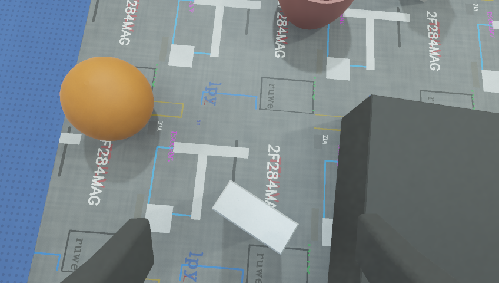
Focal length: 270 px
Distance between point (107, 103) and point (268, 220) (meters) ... 0.136
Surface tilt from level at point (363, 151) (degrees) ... 90
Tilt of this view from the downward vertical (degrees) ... 12
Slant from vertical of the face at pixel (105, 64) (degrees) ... 55
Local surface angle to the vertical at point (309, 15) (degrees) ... 5
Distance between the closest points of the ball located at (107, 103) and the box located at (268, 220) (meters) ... 0.088
